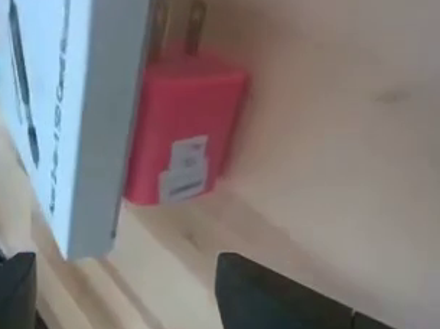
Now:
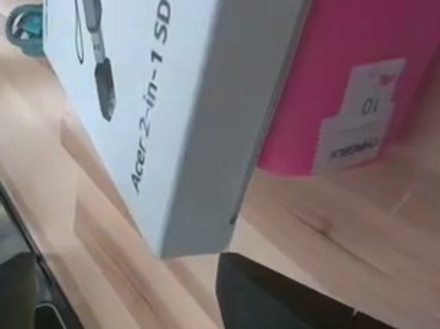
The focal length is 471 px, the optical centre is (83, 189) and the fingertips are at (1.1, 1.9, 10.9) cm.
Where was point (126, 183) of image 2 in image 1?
[47, 211]
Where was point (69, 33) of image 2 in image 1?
[12, 99]
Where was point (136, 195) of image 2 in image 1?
[52, 219]
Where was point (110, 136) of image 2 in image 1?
[37, 178]
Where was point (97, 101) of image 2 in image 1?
[30, 152]
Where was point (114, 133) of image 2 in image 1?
[39, 177]
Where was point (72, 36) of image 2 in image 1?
[14, 103]
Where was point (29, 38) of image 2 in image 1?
out of view
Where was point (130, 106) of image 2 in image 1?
[46, 162]
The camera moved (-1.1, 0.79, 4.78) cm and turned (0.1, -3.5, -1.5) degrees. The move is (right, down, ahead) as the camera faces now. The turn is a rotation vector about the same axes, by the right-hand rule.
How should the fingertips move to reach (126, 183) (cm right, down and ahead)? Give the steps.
Match in image 1: (47, 211)
Lens distortion: small
Corrected for the turn = (47, 211) rotated by (-0.1, 3.5, 1.5) degrees = (75, 211)
Shift in x = 75 - 126 = -51 px
Pixels from centre = 75 - 83 = -8 px
Depth = (focal length * move right - pixels from centre * move ahead) / shift = (471 * (-1.1) - (-8) * 4.78) / (-51) = (-518.1 - (-38.24)) / (-51) = -479.86 / (-51) = 9.4 cm
Right of the camera = (x - centre x) * depth / focal length = (126 - 83) * 9.4 / 471 = 0.9 cm
Down from the camera = (y - centre y) * depth / focal length = (183 - 189) * 9.4 / 471 = -0.1 cm
Offset = (right, down, depth) - fingertips = (0.9, -0.1, 9.4) - (1.1, 1.9, 10.9) = (-0.2, -2.0, -1.5) cm
Would the fingertips close on that exact spot? no
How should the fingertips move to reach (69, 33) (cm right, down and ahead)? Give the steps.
Match in image 1: (12, 99)
Lens distortion: small
Corrected for the turn = (12, 99) rotated by (-0.1, 3.5, 1.5) degrees = (44, 99)
Shift in y = 99 - 33 = 66 px
Pixels from centre = 99 - 189 = -90 px
Depth = (focal length * move down - pixels from centre * move ahead) / shift = (471 * 0.79 - (-90) * 4.78) / 66 = (372.09 - (-430.2)) / 66 = 802.29 / 66 = 12.2 cm
Right of the camera = (x - centre x) * depth / focal length = (69 - 83) * 12.2 / 471 = -0.4 cm
Down from the camera = (y - centre y) * depth / focal length = (33 - 189) * 12.2 / 471 = -4.0 cm
Offset = (right, down, depth) - fingertips = (-0.4, -4.0, 12.2) - (1.1, 1.9, 10.9) = (-1.5, -5.9, 1.3) cm
Would the fingertips close on that exact spot? no
